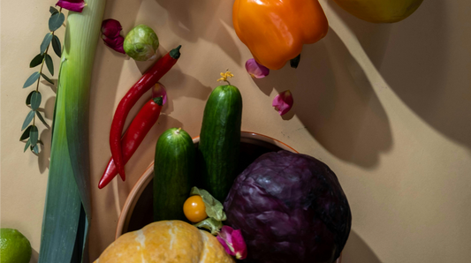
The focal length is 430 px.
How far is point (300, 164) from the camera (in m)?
0.420
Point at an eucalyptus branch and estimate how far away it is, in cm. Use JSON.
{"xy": [37, 77], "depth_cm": 46.3}
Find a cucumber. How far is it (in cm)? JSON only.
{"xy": [220, 140], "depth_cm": 42.5}
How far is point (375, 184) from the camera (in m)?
0.512
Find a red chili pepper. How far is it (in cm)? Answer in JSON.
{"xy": [132, 101], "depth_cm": 47.2}
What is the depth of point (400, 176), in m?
0.512
